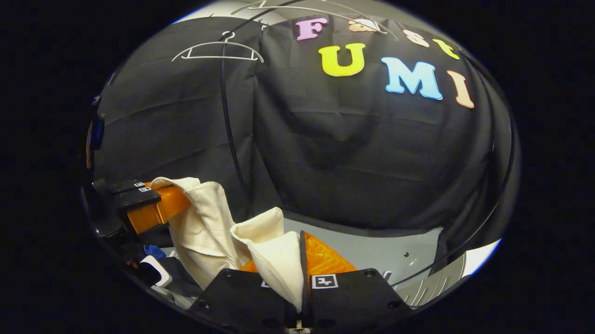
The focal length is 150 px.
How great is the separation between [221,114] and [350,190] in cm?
95.1

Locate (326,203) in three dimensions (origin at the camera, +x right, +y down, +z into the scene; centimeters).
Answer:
(18.7, 25.2, 97.6)

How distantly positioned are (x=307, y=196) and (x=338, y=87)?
32.49 inches

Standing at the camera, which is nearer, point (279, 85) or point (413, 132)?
point (413, 132)

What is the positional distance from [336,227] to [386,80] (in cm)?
112.4

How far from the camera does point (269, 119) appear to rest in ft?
2.992

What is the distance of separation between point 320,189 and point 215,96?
37.16 inches

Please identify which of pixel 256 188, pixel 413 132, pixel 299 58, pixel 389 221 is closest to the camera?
pixel 413 132

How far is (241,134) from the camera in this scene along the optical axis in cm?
91.4

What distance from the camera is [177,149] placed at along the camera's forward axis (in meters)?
0.586

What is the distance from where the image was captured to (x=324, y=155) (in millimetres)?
863

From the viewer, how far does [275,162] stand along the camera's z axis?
100.1 cm

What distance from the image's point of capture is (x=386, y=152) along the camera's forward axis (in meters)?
0.717

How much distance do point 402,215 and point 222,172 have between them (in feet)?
4.003

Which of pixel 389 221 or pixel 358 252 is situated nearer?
pixel 358 252

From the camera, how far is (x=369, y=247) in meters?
0.732

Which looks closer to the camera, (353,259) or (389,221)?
(353,259)

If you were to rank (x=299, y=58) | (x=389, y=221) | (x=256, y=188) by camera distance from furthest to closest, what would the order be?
(x=256, y=188) → (x=389, y=221) → (x=299, y=58)

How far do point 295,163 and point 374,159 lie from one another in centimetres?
48.3

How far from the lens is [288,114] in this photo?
85.7 cm

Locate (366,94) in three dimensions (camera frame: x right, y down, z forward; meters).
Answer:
(0.368, -0.473, 0.652)

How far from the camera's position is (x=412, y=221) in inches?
30.01

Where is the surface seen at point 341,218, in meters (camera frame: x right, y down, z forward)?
(0.305, 0.387, 0.977)
